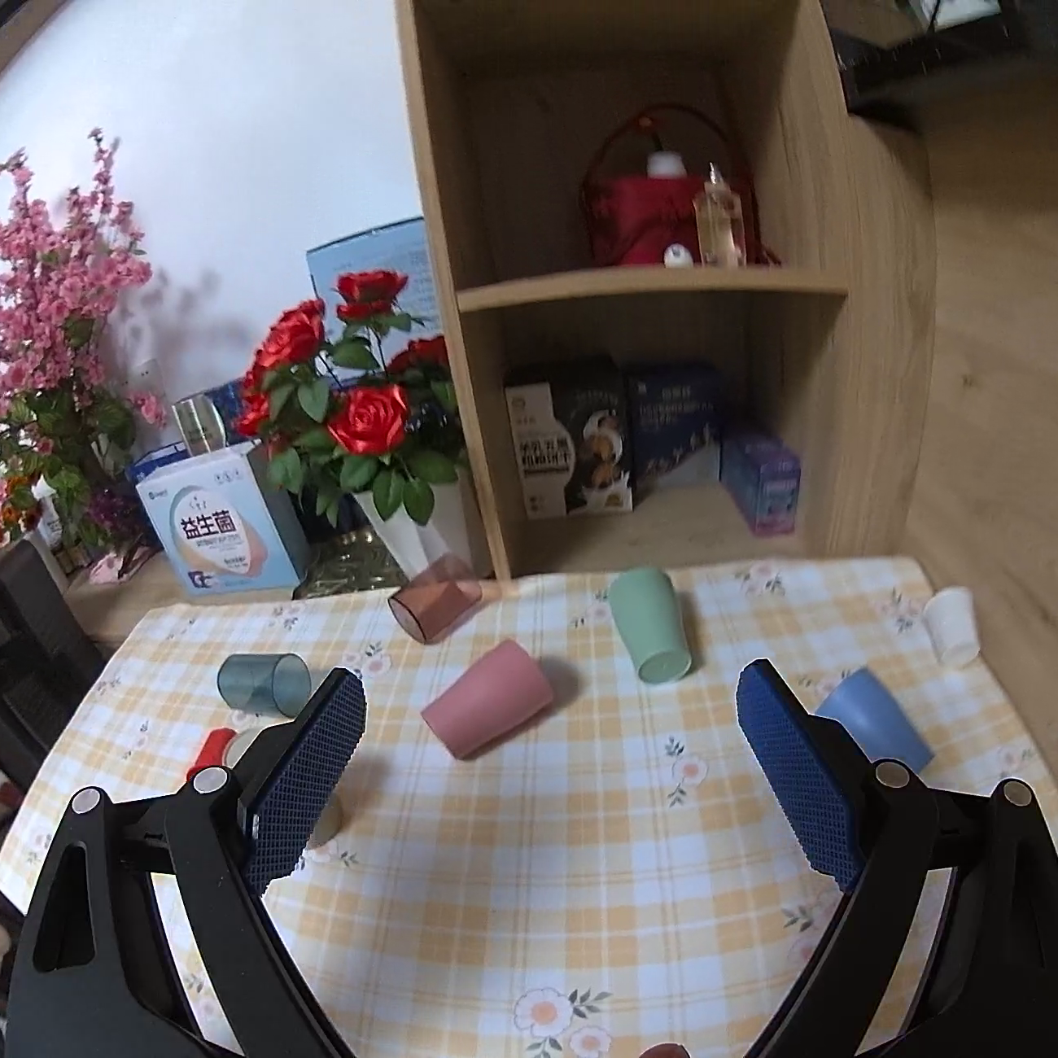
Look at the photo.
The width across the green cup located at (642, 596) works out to 6.2 cm.
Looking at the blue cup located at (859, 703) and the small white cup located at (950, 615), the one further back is the small white cup.
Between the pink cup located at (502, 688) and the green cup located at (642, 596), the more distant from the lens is the green cup.
